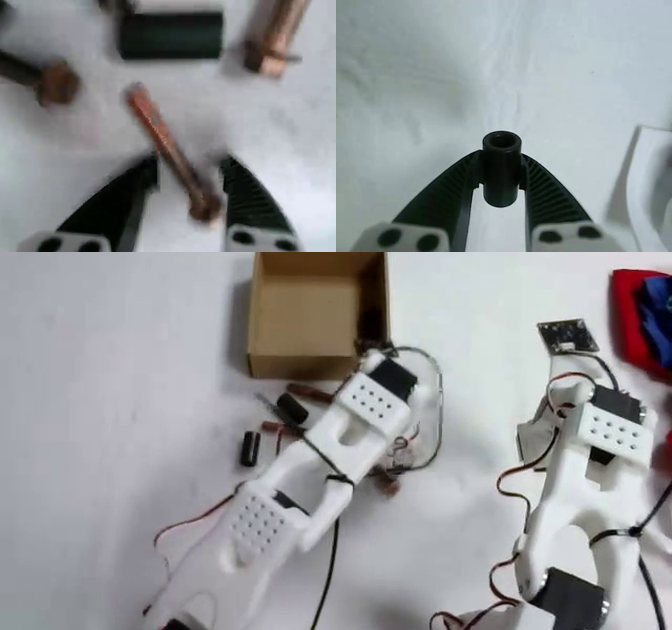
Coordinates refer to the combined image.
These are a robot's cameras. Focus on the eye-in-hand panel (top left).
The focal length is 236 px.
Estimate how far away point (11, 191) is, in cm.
14.5
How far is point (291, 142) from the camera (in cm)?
11.2
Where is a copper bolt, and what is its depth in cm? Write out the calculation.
Pixel: (167, 144)
Edges: (133, 84), (212, 219)
Span in the image = √((212 - 133)² + (219 - 84)²) = 156 px
True span ≈ 8.1 cm
Depth = focal length × true span / span in the image = 236 × 8.1 / 156 = 12.3 cm
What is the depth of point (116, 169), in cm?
12.9
